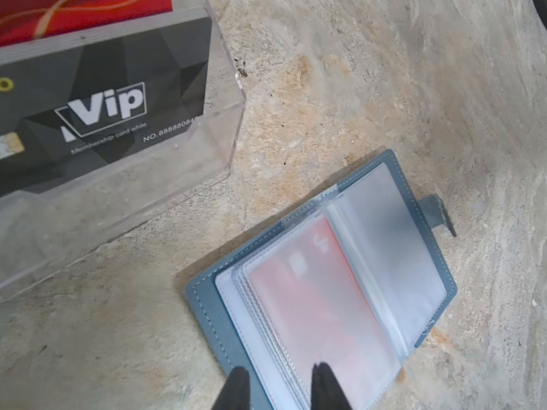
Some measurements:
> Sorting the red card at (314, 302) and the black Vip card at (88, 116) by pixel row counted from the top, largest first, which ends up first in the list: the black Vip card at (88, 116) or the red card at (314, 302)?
the red card
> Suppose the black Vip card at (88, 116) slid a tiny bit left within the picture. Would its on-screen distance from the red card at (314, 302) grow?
yes
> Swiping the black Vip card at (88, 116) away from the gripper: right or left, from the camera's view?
left
